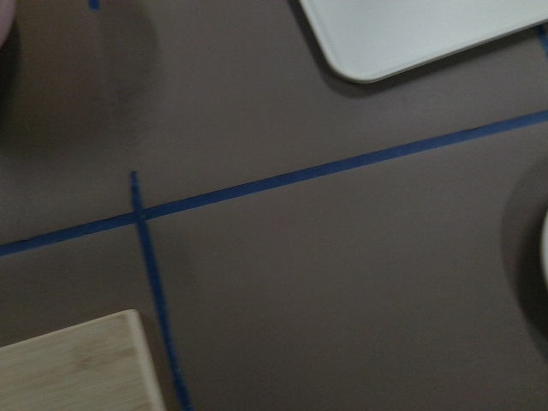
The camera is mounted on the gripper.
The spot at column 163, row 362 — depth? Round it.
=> I'd estimate 32 cm.
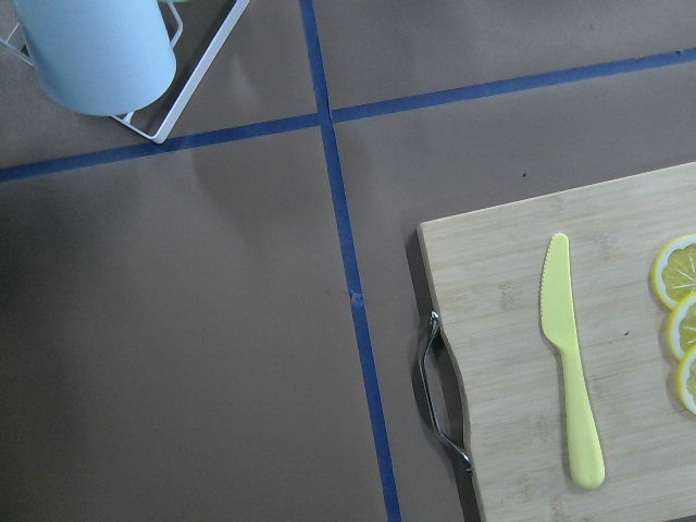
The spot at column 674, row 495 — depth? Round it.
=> I'd estimate 35 cm.
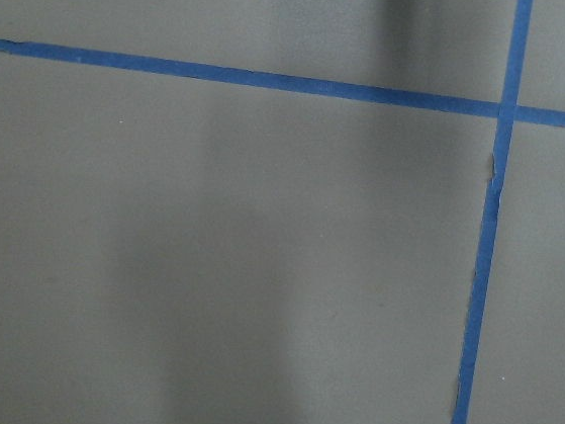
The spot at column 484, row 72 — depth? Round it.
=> I'd estimate 30 cm.
